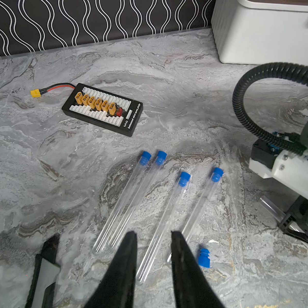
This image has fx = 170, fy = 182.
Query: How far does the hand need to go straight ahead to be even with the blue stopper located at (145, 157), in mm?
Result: Around 193 mm to go.
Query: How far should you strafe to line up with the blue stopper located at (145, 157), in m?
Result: 0.017 m to the left.
